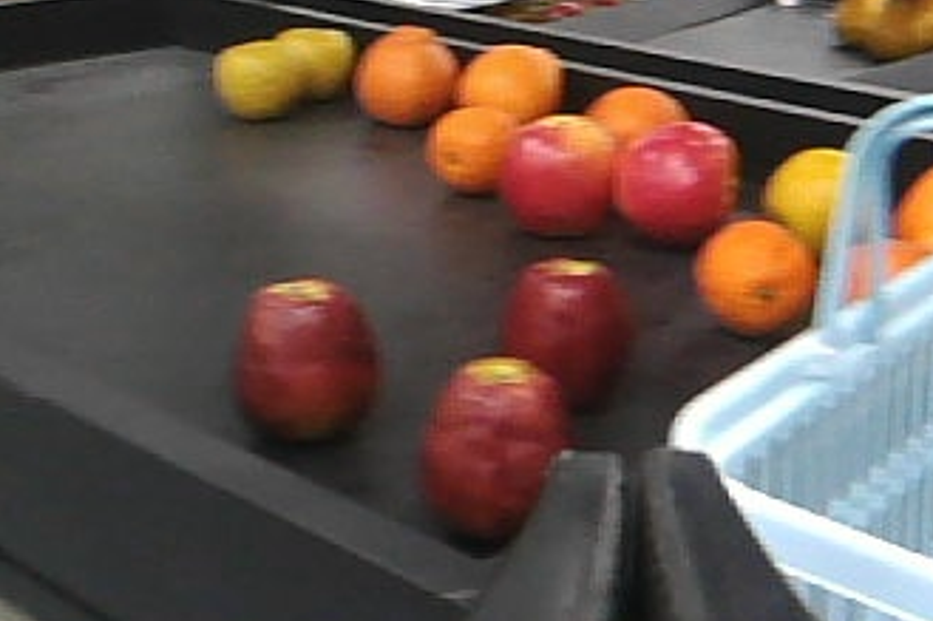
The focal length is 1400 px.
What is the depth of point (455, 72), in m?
1.378
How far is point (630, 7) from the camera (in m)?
1.783
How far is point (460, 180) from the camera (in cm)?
114.7
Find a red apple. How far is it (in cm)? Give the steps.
Location: (304, 375)
Edges: (307, 279), (307, 438)
Size in pixels = 438 - 279 = 159 px
Real size ≈ 8.1 cm
Depth = focal length * real size / size in pixels = 1400 * 8.1 / 159 = 71.3 cm
